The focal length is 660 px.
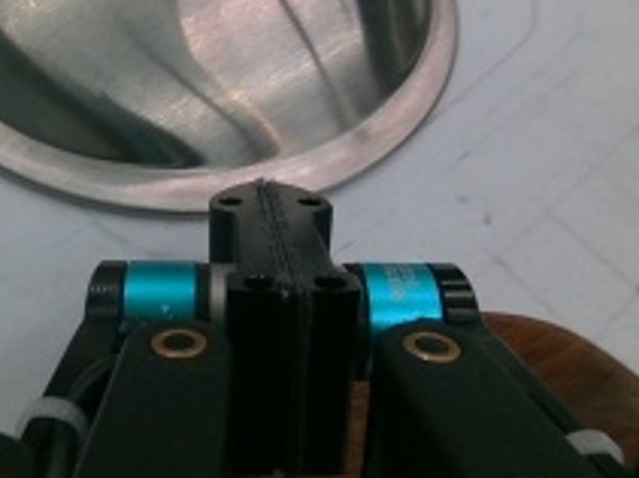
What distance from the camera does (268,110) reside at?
0.479 ft

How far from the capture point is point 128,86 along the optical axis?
5.49 inches

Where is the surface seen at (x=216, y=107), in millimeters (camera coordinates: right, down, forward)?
(-23, -29, 143)

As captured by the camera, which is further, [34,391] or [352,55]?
[352,55]

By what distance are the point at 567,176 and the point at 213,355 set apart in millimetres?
122

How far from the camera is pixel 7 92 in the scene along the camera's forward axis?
0.13m

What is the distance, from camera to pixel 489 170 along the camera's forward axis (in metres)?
0.16

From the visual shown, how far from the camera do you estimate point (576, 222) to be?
158 mm

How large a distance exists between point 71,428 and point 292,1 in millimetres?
128

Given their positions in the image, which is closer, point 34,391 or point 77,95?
point 34,391

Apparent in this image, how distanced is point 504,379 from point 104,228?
0.09 m

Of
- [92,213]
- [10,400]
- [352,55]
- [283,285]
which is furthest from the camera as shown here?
[352,55]

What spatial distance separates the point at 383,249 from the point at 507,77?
0.211ft

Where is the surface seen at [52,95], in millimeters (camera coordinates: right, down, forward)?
(-58, -31, 134)

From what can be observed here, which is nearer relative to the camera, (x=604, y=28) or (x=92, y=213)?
(x=92, y=213)

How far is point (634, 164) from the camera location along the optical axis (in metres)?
0.17

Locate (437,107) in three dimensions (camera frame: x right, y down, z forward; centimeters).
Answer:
(2.8, -3.2, 16.5)

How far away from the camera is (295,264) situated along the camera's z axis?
7.9 centimetres

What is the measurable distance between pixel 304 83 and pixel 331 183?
0.03 metres

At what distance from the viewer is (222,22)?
15.2 centimetres

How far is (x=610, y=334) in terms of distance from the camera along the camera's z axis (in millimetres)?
146

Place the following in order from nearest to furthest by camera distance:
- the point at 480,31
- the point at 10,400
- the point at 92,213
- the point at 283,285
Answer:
the point at 283,285
the point at 10,400
the point at 92,213
the point at 480,31

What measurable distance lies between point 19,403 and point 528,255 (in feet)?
0.35
